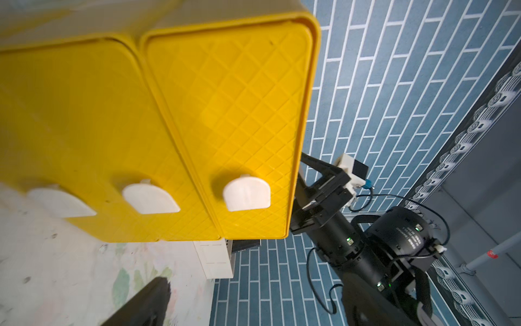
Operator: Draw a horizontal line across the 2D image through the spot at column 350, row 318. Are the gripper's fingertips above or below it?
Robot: above
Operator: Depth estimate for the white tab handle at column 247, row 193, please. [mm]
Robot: 129 millimeters
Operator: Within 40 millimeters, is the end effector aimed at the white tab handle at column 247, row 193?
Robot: yes
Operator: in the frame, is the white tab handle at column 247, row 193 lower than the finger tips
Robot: no
